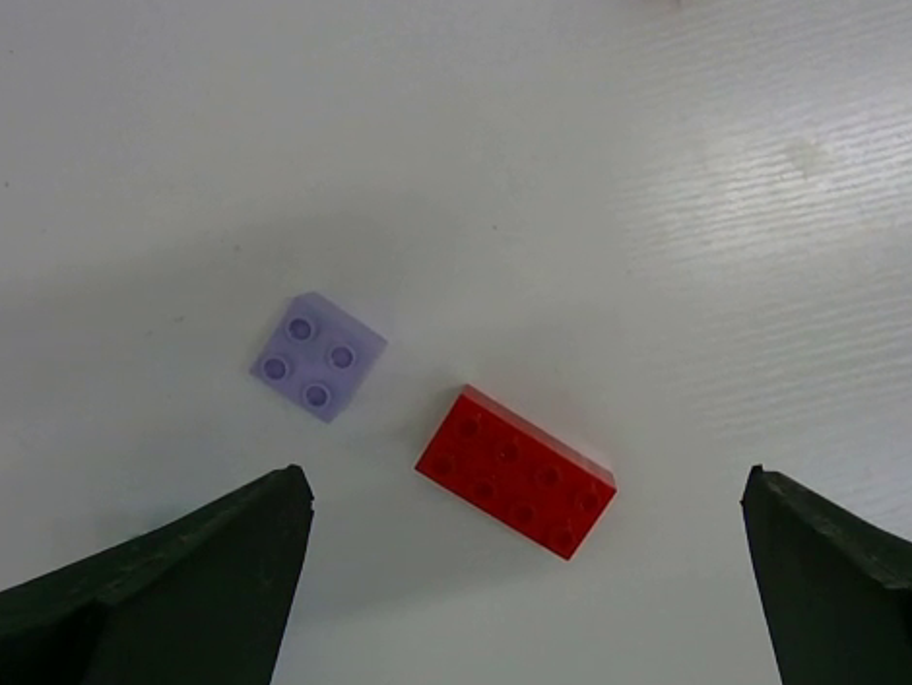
<question>If the image centre were the origin and the x-axis pointed right, would the purple brick seen at (x=319, y=356)'s x value be negative or positive?</question>
<answer>negative</answer>
<question>From the camera's angle, does the purple brick seen at (x=319, y=356) head right if it's pushed at the red brick seen at (x=515, y=472)?</question>
<answer>yes</answer>
